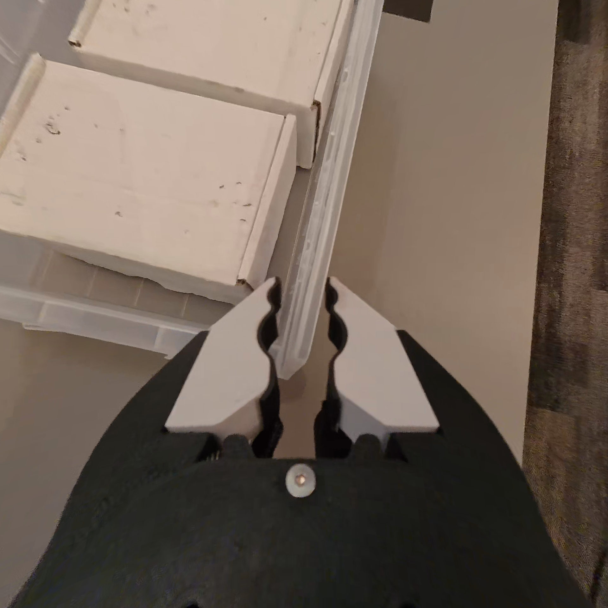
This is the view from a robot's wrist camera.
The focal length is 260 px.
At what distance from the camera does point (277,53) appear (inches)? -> 6.1 inches.
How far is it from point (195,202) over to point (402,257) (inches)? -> 5.9 inches.
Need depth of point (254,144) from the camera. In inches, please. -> 5.7 inches.
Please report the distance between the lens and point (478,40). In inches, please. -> 9.2 inches.
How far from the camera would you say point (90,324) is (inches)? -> 5.6 inches.
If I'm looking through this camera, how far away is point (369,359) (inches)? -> 3.2 inches.
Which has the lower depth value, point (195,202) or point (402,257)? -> Point (195,202).
